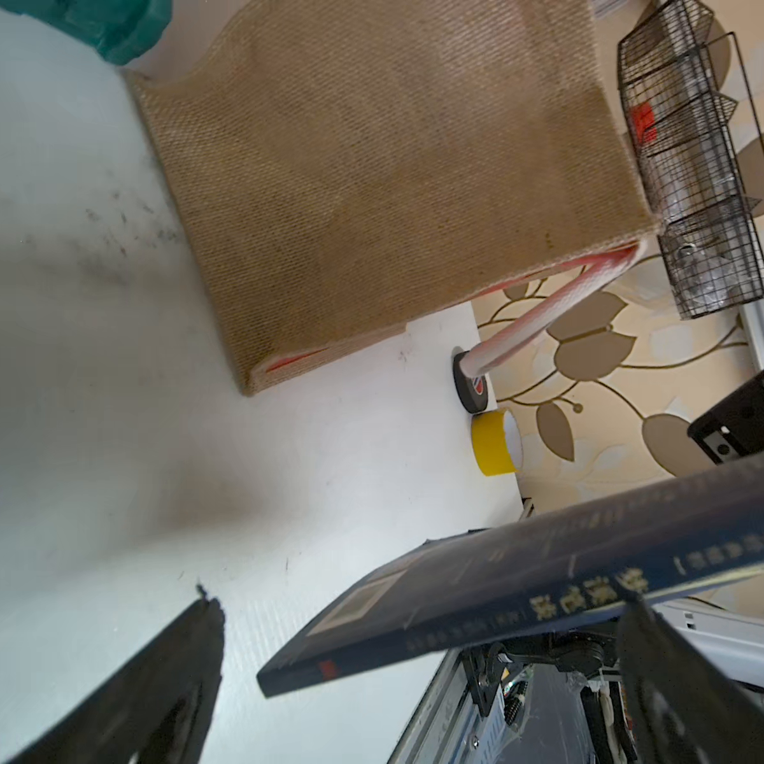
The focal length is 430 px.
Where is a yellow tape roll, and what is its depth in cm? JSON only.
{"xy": [497, 442], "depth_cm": 59.1}
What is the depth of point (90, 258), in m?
0.212
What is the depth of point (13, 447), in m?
0.170
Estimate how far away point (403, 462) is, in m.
0.431
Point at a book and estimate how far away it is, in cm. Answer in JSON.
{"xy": [606, 563], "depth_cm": 9.5}
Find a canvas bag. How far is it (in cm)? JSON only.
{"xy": [395, 198], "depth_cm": 24.1}
